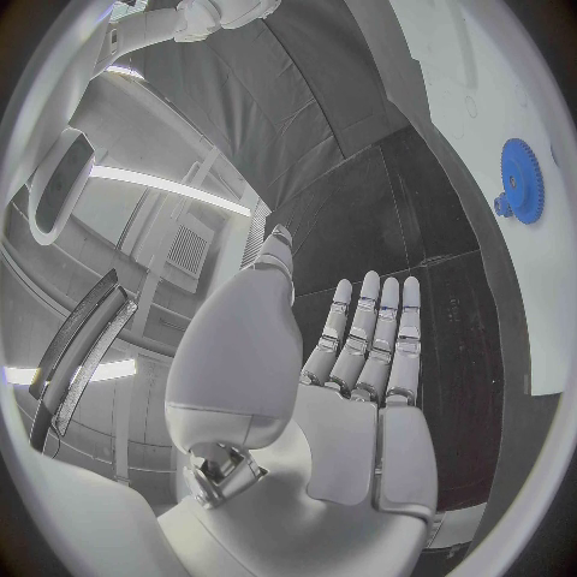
- I'm checking: the spot at pixel (319, 305) further than 100cm from the camera? True or false?
- false
- Estimate the true distance between the spot at pixel (424, 235) and the spot at pixel (171, 280). Round it.
- About 199cm, straight-line.
- How far into the scene is the spot at pixel (344, 209), counting from the camera? Round it.
- 79cm.
- In this photo, does the spot at pixel (171, 280) lie less than 300cm from the point the shot was taken from? True or false?
- true
